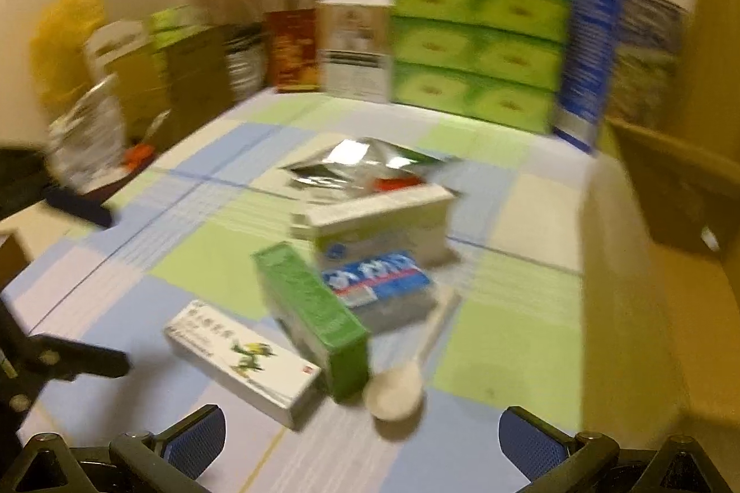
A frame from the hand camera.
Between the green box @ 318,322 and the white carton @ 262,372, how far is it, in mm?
52
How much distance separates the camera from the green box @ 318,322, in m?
0.26
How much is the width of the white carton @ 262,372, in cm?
4
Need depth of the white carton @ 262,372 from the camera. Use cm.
27
